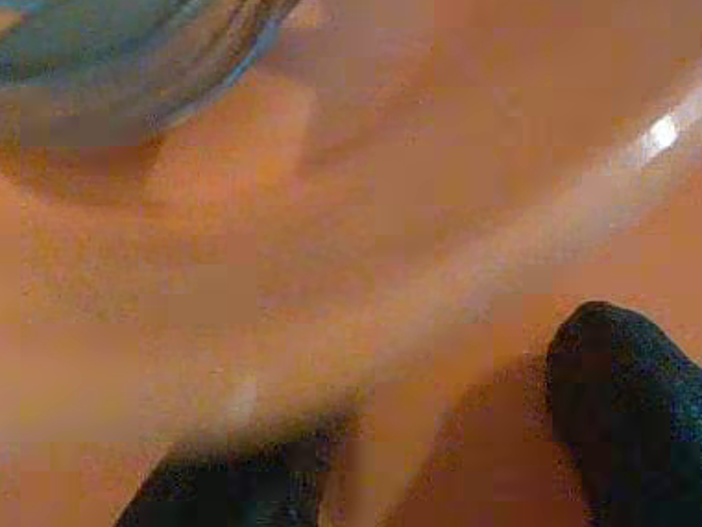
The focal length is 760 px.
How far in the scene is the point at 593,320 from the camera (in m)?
0.086

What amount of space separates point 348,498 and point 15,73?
7.9 centimetres

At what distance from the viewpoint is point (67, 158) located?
0.362 feet

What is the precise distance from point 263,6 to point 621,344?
74mm

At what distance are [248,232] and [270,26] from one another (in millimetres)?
35

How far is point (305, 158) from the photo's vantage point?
0.110 meters

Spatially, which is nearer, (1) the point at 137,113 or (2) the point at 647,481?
(2) the point at 647,481

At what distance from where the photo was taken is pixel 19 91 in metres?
0.113

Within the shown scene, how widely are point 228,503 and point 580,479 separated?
43mm

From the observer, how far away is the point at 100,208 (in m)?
0.107

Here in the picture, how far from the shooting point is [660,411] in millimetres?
71

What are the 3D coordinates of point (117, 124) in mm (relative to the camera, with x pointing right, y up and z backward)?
(-34, 20, -110)

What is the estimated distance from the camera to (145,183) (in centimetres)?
10.9

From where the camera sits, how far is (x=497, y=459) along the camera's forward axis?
0.095 metres

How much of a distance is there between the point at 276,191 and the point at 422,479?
0.045 meters

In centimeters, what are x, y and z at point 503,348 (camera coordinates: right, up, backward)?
(2.1, -1.2, -10.0)

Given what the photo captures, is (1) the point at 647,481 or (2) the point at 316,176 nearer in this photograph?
(1) the point at 647,481

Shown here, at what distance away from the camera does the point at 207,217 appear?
0.106 metres

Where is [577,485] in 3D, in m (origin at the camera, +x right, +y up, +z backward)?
(0.029, -0.028, -0.093)

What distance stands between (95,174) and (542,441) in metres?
0.072
